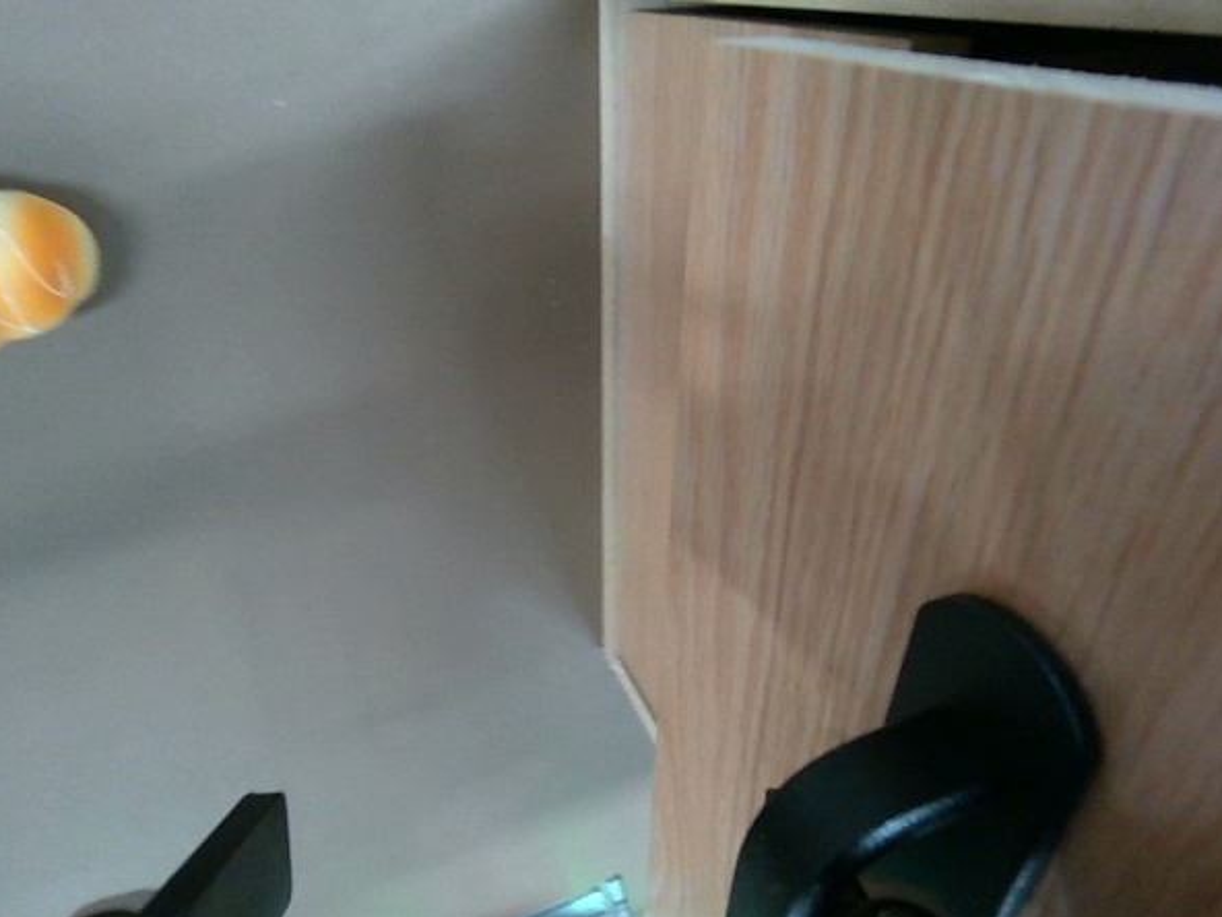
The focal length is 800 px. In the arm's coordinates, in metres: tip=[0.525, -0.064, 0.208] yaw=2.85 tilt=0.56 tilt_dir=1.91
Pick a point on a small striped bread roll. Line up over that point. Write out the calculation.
Small striped bread roll: at (5, 263)
Going straight down, the gripper lands at: (362, 358)
Error right in the image ≈ -0.102 m
Error up in the image ≈ 0.060 m
Image right, in the arm's axes = (cos(yaw), sin(yaw)) = (cos(2.85), sin(2.85)) = (-0.958, 0.287)
Image up, in the arm's axes = (-sin(yaw), cos(yaw)) = (-0.287, -0.958)
Move = error right * image right + error up * image up = -0.102 * (-0.958, 0.287) + 0.060 * (-0.287, -0.958) = (0.080, -0.087) m
New position = tip + move = (0.525, -0.064) + (0.080, -0.087) = (0.605, -0.151) m
Distance to move = sqrt(0.080^2 + (-0.087)^2) = 0.118 m
Lined up to begin with (within 0.02 m)? 0.118 >= 0.02, so no
